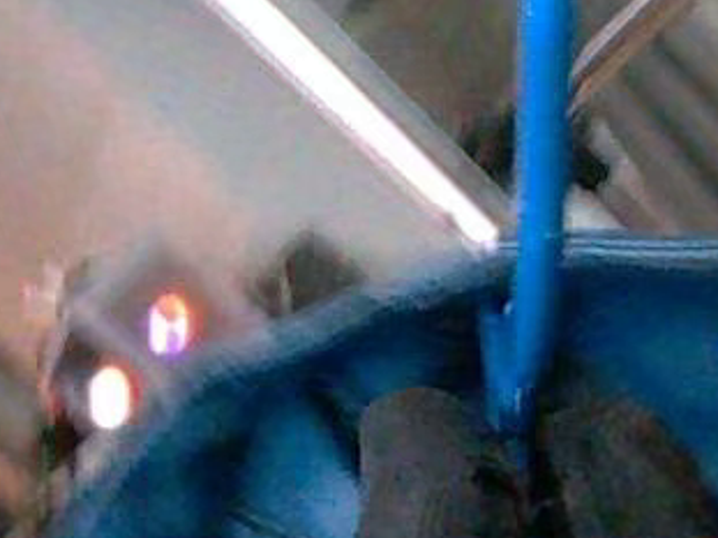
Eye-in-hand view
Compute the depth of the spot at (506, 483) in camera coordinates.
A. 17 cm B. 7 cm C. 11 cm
B. 7 cm

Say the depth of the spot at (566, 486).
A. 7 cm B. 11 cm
A. 7 cm

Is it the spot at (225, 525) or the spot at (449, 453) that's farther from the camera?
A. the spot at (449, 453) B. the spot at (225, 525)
B. the spot at (225, 525)

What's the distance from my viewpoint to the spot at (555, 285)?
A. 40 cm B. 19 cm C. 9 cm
C. 9 cm

